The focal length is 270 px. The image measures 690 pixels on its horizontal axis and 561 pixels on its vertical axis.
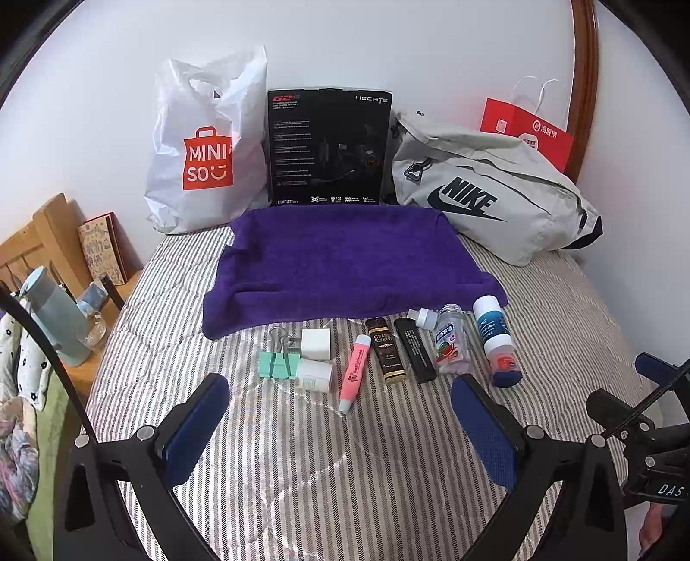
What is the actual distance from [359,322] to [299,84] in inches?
17.77

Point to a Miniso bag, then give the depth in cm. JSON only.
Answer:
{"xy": [202, 155], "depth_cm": 31.8}

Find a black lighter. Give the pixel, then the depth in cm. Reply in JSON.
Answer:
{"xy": [414, 354], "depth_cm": 25.9}

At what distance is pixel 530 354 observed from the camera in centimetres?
26.9

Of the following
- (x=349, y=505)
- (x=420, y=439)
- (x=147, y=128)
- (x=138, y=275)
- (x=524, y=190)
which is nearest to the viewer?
(x=349, y=505)

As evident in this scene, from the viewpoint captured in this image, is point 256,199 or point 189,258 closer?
point 189,258

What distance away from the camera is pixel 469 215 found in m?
0.392

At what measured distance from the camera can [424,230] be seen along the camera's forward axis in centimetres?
42.7

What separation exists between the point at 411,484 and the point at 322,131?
48.8 cm

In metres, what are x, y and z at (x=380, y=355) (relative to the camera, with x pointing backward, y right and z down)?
(-0.260, 0.039, 0.056)

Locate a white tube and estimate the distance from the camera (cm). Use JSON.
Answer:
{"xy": [316, 374], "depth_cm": 22.6}

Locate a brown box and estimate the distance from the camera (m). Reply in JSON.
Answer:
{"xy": [386, 356], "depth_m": 0.259}

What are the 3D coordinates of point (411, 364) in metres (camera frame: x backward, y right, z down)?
(-0.258, 0.072, 0.067)

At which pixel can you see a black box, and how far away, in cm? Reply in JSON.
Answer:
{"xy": [329, 149], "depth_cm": 40.4}

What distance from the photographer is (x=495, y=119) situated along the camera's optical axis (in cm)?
38.1

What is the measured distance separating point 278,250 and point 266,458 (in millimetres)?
280

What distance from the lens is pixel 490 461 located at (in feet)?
0.220

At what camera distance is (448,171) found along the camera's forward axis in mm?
393

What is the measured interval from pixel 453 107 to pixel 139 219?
80.1cm

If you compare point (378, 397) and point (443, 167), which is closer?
point (378, 397)

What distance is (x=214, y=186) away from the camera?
1.171ft

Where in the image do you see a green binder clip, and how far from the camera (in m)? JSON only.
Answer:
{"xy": [276, 361], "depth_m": 0.246}

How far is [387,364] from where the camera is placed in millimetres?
252
